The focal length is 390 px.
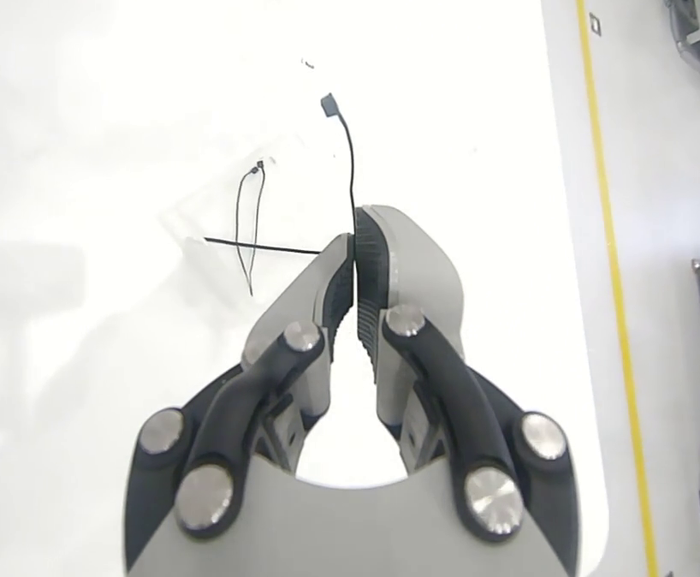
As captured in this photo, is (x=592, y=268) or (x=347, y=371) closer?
(x=347, y=371)

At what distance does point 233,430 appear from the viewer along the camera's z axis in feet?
0.228

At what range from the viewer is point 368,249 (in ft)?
0.367

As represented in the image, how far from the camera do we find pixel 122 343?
0.738 ft

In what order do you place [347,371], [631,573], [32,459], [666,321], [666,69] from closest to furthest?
[32,459], [347,371], [631,573], [666,321], [666,69]

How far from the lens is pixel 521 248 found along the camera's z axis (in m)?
0.432

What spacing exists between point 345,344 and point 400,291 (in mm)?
208

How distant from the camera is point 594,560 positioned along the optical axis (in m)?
0.477

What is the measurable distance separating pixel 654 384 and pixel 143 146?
2.644m

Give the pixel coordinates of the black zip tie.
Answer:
(351, 166)

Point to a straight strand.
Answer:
(261, 247)

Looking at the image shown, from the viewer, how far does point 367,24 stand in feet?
1.045

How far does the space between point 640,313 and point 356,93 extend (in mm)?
2411

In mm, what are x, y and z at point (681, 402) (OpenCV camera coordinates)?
(1880, 618, 2276)

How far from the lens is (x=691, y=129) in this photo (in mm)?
2720

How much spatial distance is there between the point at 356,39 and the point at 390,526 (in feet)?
1.182

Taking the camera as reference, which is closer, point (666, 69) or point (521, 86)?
point (521, 86)

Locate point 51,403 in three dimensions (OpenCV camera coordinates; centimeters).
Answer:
(-15.3, 5.6, 21.0)

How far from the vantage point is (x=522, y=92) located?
446mm
